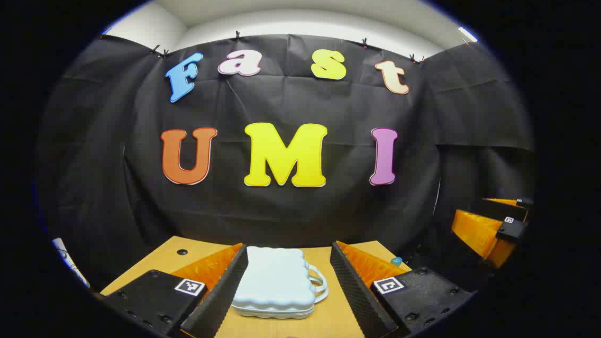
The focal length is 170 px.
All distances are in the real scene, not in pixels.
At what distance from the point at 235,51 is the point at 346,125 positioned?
2.339ft

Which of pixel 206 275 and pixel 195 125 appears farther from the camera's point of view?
pixel 195 125

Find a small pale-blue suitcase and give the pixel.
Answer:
[275, 281]

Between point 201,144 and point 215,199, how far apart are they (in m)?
0.275

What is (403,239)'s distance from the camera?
71.6 centimetres

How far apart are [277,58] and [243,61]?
0.165 m

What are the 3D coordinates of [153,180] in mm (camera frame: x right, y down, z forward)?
(-691, 56, 561)

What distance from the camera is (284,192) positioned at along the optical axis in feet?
2.175

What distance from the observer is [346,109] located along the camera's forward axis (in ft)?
2.275

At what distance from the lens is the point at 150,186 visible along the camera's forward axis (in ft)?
1.810

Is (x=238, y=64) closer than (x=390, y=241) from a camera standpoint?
Yes

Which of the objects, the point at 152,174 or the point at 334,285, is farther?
the point at 152,174

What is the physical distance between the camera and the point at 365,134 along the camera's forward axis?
704mm

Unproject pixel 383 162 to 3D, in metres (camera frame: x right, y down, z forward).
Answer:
(0.386, -0.035, 0.708)

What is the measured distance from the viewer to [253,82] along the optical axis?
63.6 cm

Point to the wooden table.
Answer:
(282,335)

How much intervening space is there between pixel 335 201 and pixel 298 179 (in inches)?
7.46

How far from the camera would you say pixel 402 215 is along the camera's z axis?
2.365 ft

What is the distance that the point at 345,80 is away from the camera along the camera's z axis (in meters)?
0.691
